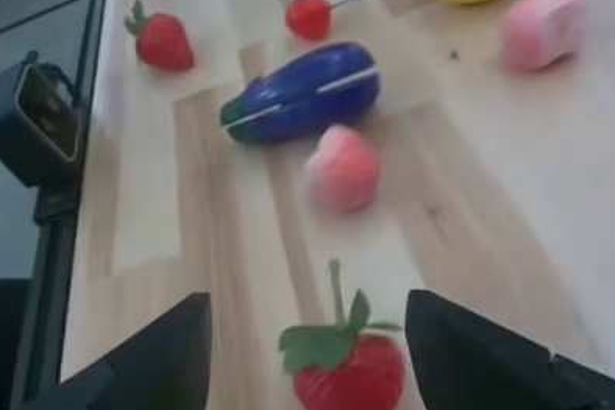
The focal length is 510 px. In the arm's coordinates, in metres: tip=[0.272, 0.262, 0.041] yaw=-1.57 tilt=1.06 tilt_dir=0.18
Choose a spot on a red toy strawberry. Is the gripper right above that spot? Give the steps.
Red toy strawberry: at (342, 360)
Where the gripper would land: (339, 364)
Offset right in the picture ≈ 0.000 m
Offset up in the picture ≈ 0.001 m
Picture right, in the arm's axes = (cos(yaw), sin(yaw)) = (cos(-1.57), sin(-1.57)) = (0.001, -1.000)
Picture up, in the arm's axes = (-sin(yaw), cos(yaw)) = (1.000, 0.001)
Move = offset right × picture right + offset up × picture up = 0.000 × (0.001, -1.000) + 0.001 × (1.000, 0.001) = (0.001, 0.000) m
Goal = tip + move = (0.272, 0.262) + (0.001, 0.000) = (0.273, 0.262) m
Length of the move = √(0.001² + 0.000²) = 0.001 m
Lined up (within 0.02 m)? 0.001 < 0.02, so yes
